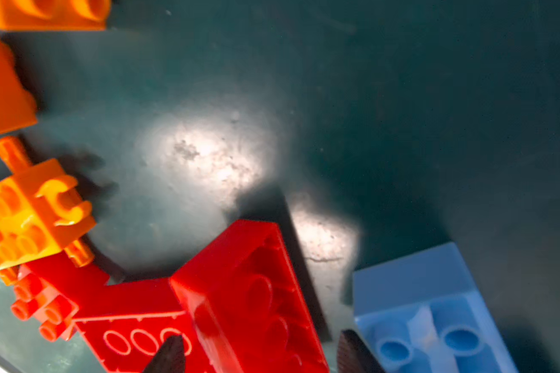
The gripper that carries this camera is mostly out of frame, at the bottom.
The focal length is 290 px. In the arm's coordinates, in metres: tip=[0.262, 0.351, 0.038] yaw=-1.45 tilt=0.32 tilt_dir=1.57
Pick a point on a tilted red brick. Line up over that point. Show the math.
Tilted red brick: pixel (251, 312)
Spot straight below the gripper: (246, 351)
Offset right in the image: about 0.002 m
Offset up in the image: about 0.017 m
Image right, in the arm's axes = (cos(yaw), sin(yaw)) = (cos(-1.45), sin(-1.45)) = (0.121, -0.993)
Image up, in the arm's axes = (-sin(yaw), cos(yaw)) = (0.993, 0.121)
Move = offset right * image right + offset up * image up = 0.002 * (0.121, -0.993) + 0.017 * (0.993, 0.121) = (0.017, 0.000) m
New position = tip + move = (0.262, 0.351) + (0.017, 0.000) = (0.279, 0.351) m
Distance to move = sqrt(0.017^2 + 0.000^2) = 0.017 m
Lined up to begin with (within 0.02 m)? 0.017 < 0.02, so yes
